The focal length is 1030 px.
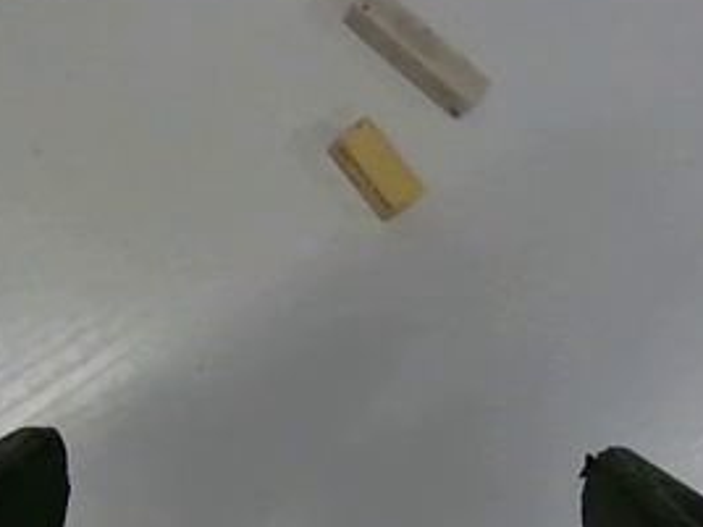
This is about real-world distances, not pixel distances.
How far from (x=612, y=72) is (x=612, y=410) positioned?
4.99 inches

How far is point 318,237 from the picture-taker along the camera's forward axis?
0.359 m

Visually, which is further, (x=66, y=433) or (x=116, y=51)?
(x=116, y=51)

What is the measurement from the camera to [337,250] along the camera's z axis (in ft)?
1.180

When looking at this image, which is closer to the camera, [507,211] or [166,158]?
[166,158]

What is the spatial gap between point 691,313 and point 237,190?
175 millimetres

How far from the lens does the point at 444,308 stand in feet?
1.197

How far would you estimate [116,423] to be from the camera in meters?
0.335

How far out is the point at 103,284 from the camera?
13.42 inches

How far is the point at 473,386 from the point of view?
363 millimetres

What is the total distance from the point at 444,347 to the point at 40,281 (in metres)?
0.139

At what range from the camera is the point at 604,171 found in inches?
15.19

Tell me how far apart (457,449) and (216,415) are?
8.5cm

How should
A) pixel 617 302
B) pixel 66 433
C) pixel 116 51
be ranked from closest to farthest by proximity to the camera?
pixel 66 433 < pixel 116 51 < pixel 617 302

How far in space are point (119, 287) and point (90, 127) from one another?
0.054 meters

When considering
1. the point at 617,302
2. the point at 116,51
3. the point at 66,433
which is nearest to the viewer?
the point at 66,433

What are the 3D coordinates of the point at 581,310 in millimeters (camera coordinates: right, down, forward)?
(84, 18, 376)

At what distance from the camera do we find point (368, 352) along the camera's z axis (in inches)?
14.04

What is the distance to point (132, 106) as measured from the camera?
0.352m

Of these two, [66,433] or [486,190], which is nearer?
[66,433]

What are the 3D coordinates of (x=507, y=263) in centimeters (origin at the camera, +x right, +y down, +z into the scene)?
(5.6, 0.0, 37.2)

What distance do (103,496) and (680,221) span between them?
0.232 meters

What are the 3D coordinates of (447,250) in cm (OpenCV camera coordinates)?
(3.4, -0.4, 36.8)
